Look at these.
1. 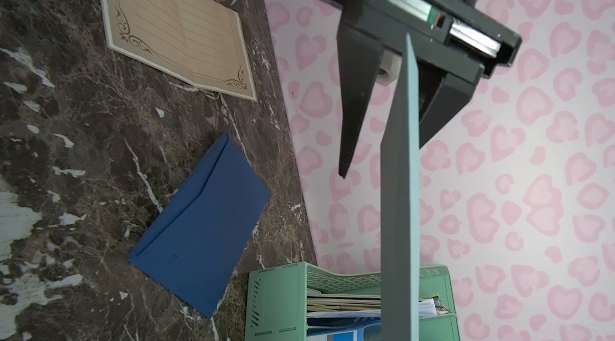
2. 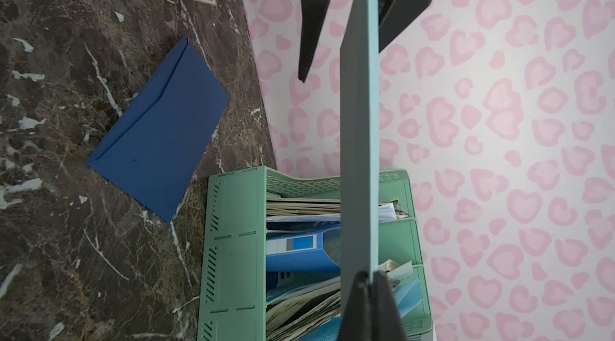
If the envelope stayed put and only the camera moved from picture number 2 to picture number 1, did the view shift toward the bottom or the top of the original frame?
the top
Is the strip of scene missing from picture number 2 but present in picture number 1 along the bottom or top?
top
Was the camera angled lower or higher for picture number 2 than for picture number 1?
lower
